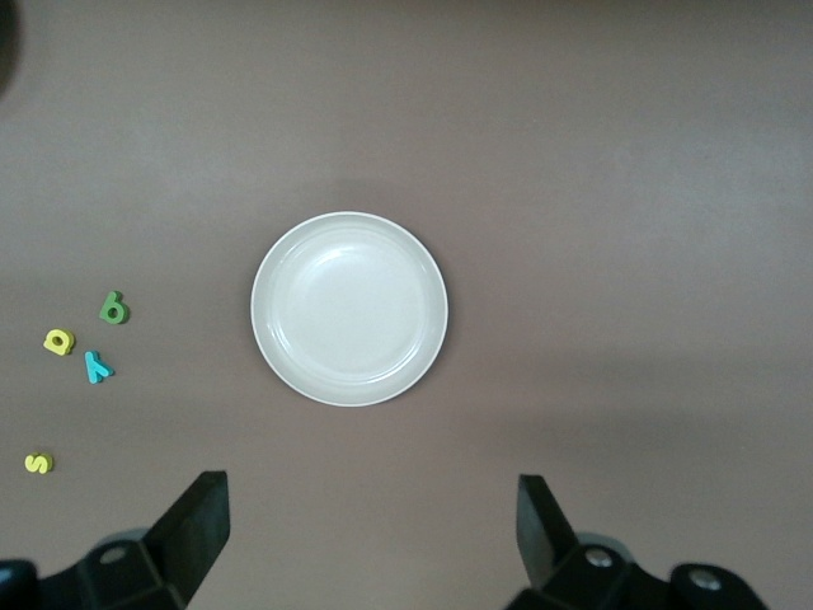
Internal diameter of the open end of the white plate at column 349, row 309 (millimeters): 188
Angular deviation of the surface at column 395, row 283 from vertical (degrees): 88
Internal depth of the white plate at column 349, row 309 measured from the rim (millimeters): 19
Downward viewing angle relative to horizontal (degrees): 84
